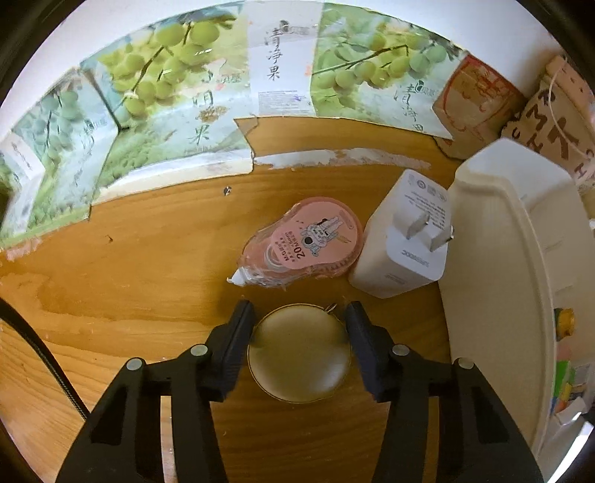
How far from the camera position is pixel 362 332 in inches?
3.53

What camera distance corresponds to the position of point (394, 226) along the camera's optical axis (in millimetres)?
90

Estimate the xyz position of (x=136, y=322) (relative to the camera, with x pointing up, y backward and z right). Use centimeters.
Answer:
(-4.8, -11.5, -10.4)

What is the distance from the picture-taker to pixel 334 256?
123 mm

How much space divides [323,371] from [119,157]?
24.0cm

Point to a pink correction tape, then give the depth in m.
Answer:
[301,242], 0.124 m

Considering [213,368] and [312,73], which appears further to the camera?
[312,73]

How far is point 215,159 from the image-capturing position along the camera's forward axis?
155 mm

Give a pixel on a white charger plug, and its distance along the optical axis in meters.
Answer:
[402,237], 0.088 meters

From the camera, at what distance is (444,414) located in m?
0.050

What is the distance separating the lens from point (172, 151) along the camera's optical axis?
0.522 ft

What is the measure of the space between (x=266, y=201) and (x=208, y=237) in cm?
4.5

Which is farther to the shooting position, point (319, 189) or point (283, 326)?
point (319, 189)

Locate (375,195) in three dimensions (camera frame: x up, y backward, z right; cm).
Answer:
(3.9, -16.0, 5.8)

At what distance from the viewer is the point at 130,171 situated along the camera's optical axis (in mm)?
150

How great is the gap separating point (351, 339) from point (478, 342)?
7.9cm

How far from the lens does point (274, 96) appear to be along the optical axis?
0.187 metres

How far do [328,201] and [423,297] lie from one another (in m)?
0.090

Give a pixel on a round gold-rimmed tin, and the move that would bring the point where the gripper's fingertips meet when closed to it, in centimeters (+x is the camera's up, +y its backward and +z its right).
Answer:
(299, 356), offset (-1.8, 2.8, 0.1)

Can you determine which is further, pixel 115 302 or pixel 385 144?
pixel 385 144
